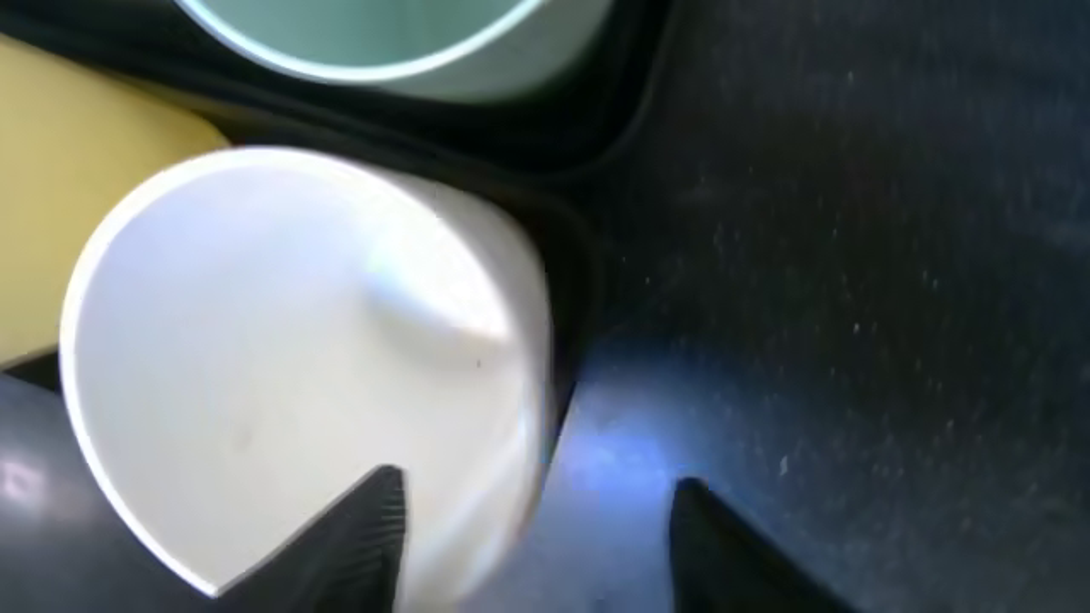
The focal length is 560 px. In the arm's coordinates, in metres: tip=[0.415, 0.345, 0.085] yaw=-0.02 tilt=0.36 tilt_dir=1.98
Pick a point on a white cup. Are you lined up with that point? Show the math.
White cup: pixel (309, 339)
Where the gripper would land: (580, 383)
Error right in the picture ≈ -0.056 m
Error up in the picture ≈ 0.019 m
Picture right, in the arm's axes = (cos(yaw), sin(yaw)) = (cos(-0.02), sin(-0.02)) = (1.000, -0.020)
Picture up, in the arm's axes = (-sin(yaw), cos(yaw)) = (0.020, 1.000)
Move = error right * picture right + error up * picture up = -0.056 * (1.000, -0.020) + 0.019 * (0.020, 1.000) = (-0.056, 0.020) m
Target = tip + move = (0.415, 0.345) + (-0.056, 0.020) = (0.359, 0.365) m
Length of the move = sqrt((-0.056)^2 + 0.020^2) = 0.059 m
Lined up (within 0.02 m)? 0.059 >= 0.02, so no
